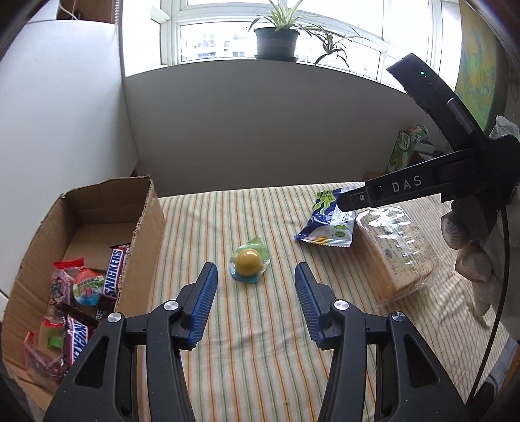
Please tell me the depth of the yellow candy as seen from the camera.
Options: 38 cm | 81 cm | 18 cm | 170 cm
18 cm
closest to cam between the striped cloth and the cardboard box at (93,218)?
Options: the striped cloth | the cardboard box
the striped cloth
